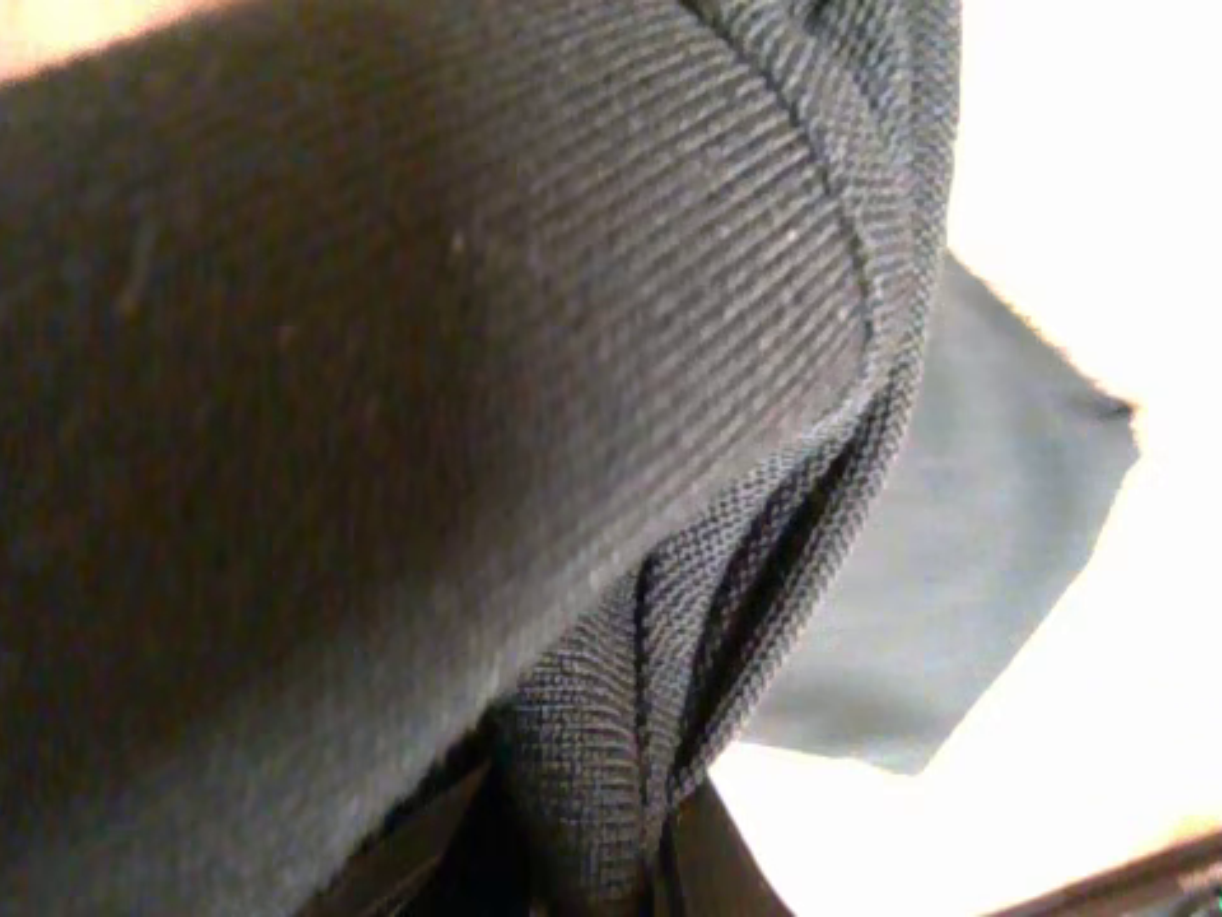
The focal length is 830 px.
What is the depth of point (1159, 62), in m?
0.26
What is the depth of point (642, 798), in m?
0.07
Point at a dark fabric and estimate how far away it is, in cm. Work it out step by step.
Position in the image: (973, 546)
Endpoints: (869, 759), (1046, 347)
Apparent size = √((1046 − 869)² + (759 − 347)²) = 448 px
True size ≈ 18.3 cm
Distance from the camera = focal length × true size ÷ apparent size = 830 × 18.3 ÷ 448 = 33.9 cm
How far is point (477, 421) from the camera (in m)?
0.05
